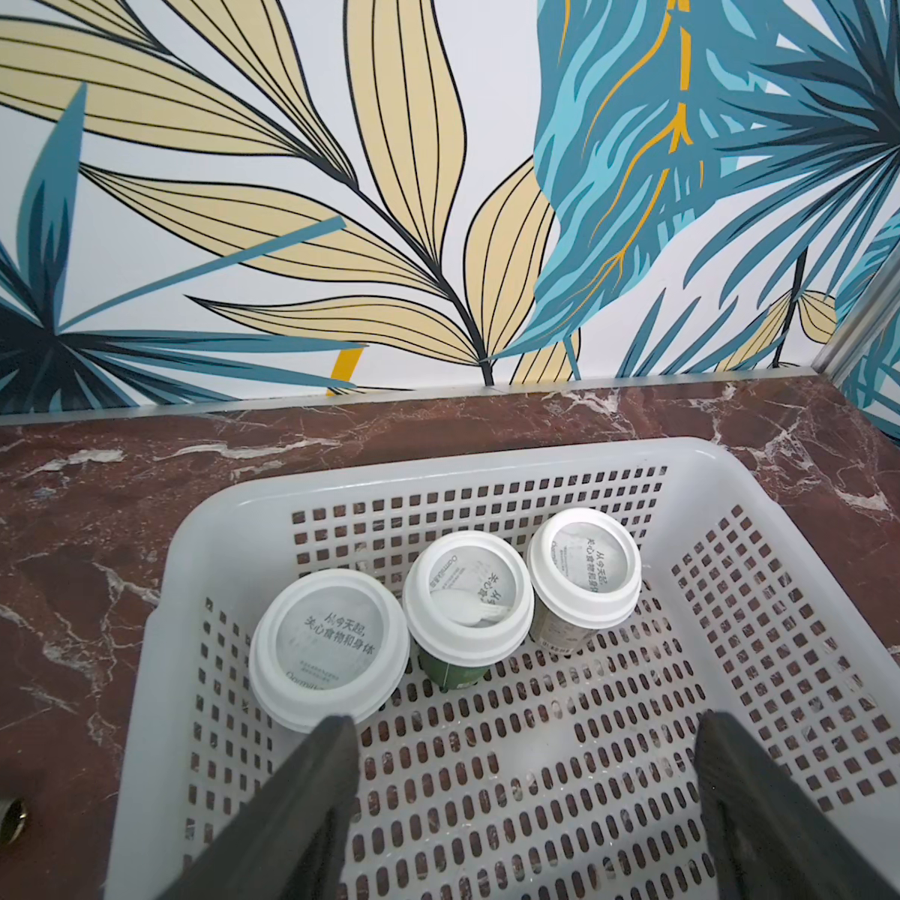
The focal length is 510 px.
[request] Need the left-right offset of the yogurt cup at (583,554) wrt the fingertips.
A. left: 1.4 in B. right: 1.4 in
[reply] B. right: 1.4 in
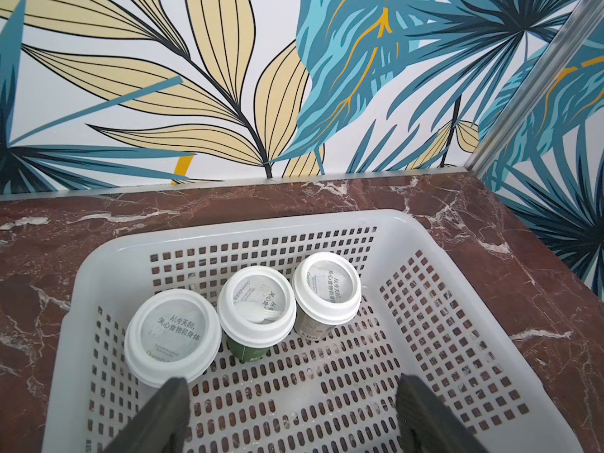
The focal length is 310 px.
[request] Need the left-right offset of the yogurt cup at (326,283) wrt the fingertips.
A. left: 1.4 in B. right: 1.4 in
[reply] B. right: 1.4 in
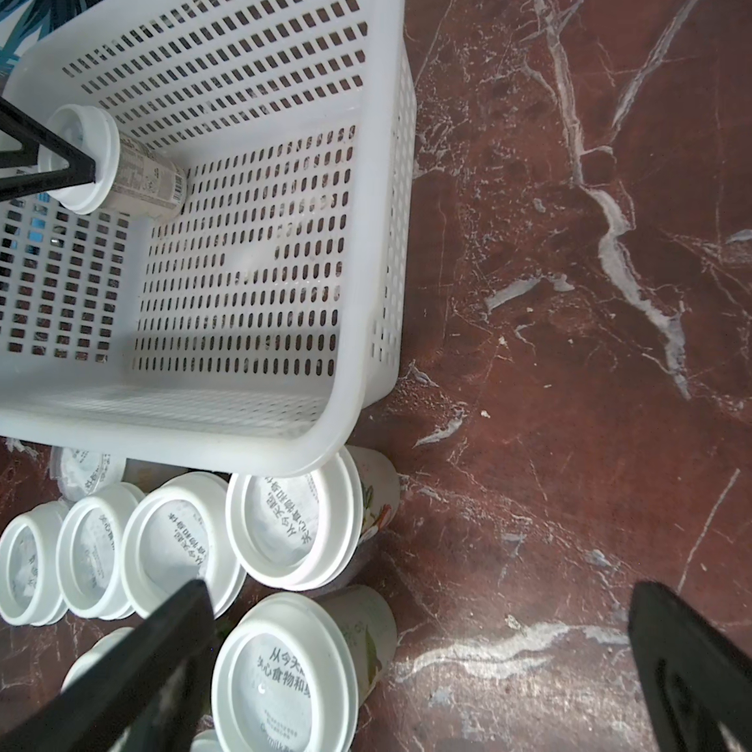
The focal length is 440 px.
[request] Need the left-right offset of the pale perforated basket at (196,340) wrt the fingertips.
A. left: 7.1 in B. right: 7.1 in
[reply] A. left: 7.1 in
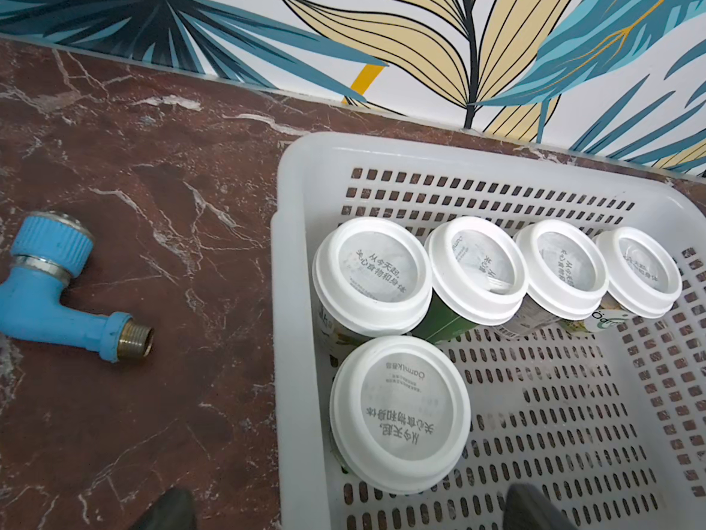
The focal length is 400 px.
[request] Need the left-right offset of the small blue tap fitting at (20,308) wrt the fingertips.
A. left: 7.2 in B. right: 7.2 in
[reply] A. left: 7.2 in
